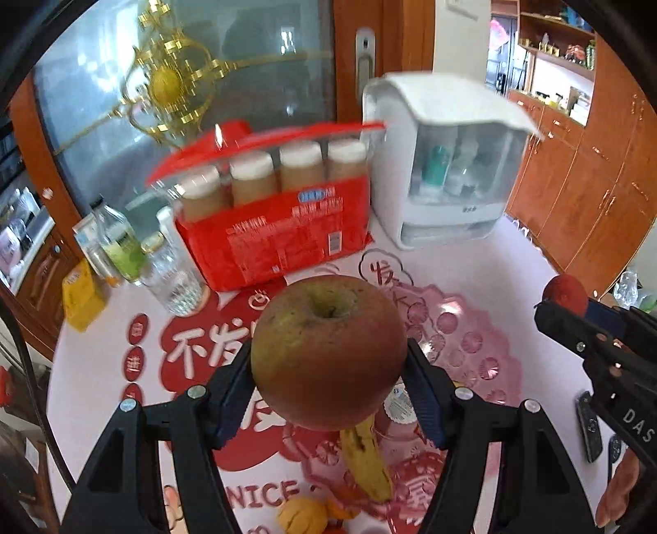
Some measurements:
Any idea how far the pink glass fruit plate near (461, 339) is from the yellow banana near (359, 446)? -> Somewhere around 0.188 m.
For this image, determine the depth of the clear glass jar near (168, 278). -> Looks like 0.359 m.
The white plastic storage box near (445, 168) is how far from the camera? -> It's roughly 0.329 m from the lens.
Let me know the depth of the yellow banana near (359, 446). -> 0.199 m, roughly.
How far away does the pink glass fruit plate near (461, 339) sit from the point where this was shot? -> 0.290 m from the camera.
